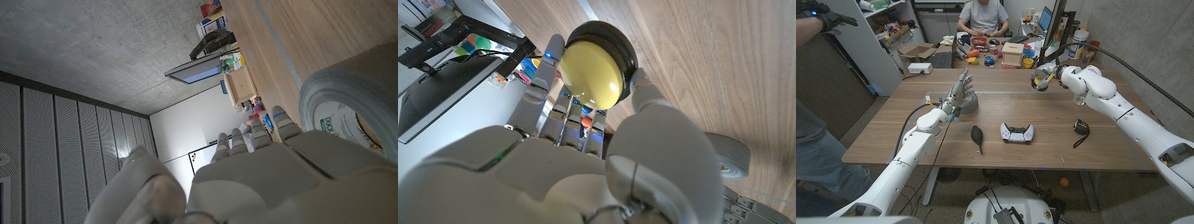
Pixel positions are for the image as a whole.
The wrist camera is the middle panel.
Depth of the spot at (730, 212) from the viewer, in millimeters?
281
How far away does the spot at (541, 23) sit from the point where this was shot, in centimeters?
34.5
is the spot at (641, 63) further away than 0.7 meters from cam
no
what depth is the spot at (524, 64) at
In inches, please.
28.1
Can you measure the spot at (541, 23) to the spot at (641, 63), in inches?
10.3
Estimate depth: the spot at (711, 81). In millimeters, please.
241
